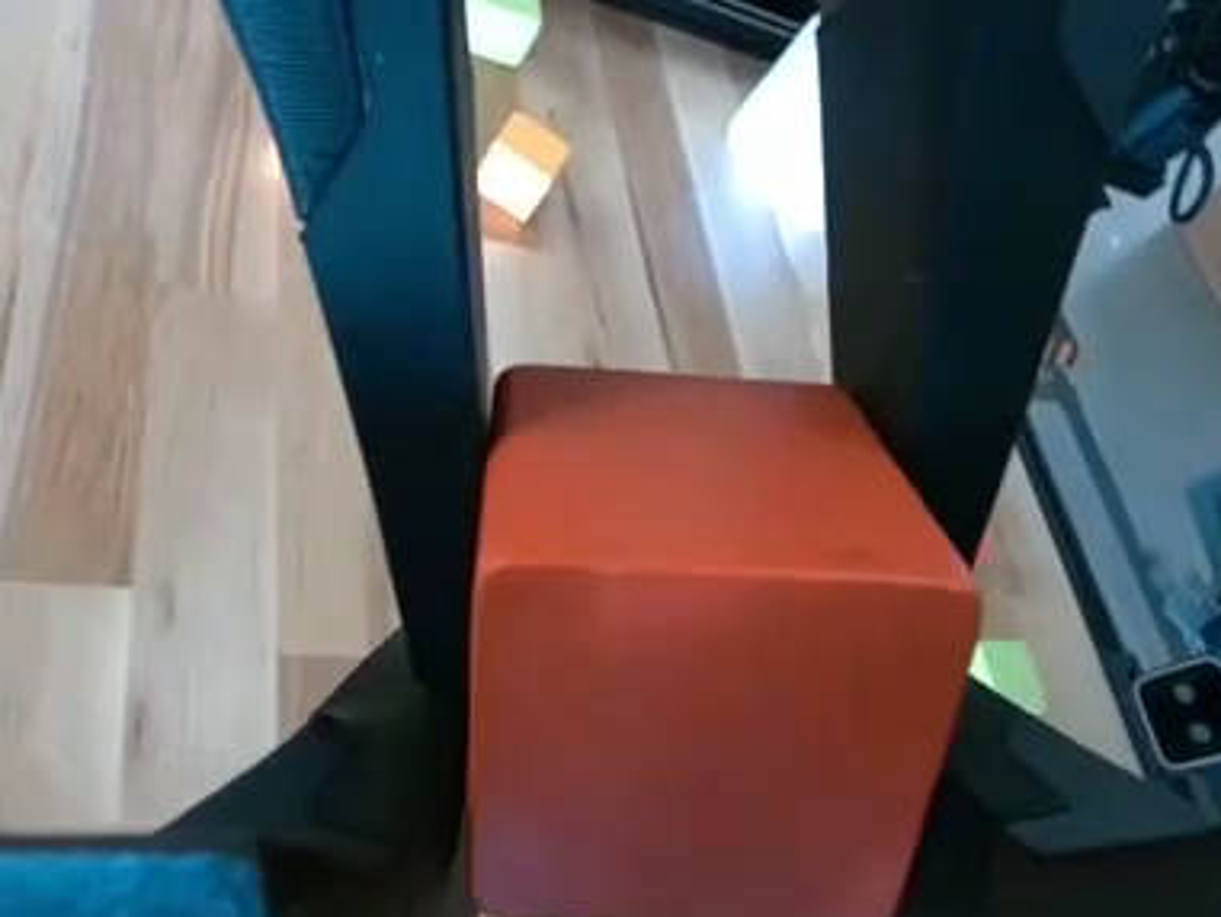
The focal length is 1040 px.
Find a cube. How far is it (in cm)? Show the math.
Location: (527, 155)
Edge pixels: (494, 207), (547, 127)
Size in the image = sqrt((547 - 494)**2 + (207 - 127)**2) = 96 px
Real size ~ 4.4 cm
Depth = focal length * real size / size in the image = 1040 * 4.4 / 96 = 47.7 cm
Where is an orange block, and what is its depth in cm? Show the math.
Location: (725, 604)
Edge pixels: (472, 640), (968, 661)
Size in the image = sqrt((968 - 472)**2 + (661 - 640)**2) = 496 px
Real size ~ 3.1 cm
Depth = focal length * real size / size in the image = 1040 * 3.1 / 496 = 6.5 cm
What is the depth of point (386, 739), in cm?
7.1
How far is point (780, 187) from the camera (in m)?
0.578
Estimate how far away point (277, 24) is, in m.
0.065
